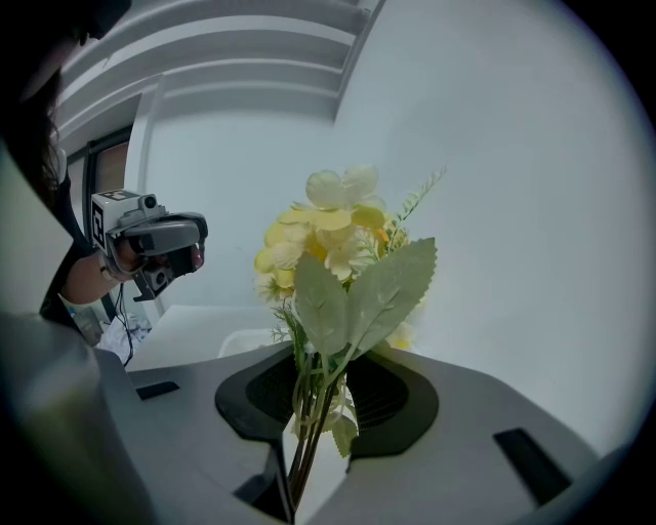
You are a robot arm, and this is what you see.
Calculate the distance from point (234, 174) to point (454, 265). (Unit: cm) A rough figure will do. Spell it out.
Eighty-one centimetres.

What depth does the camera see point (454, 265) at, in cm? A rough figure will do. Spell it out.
Sixteen centimetres.

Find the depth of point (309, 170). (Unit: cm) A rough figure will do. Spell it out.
Sixty-five centimetres.

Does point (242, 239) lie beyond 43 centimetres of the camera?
Yes.

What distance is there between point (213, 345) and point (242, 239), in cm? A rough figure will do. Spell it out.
Forty-seven centimetres.

